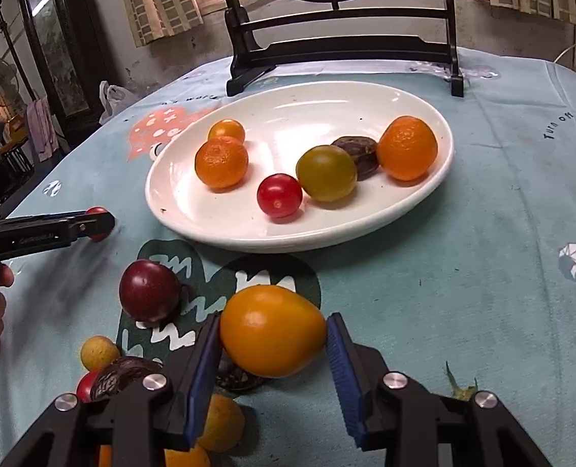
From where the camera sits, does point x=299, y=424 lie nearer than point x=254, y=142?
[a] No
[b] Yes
[b]
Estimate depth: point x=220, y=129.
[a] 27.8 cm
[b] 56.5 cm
[a]
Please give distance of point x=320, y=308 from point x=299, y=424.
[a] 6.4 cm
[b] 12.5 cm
[a]
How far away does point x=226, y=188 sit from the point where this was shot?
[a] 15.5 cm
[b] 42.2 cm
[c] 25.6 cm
[c]
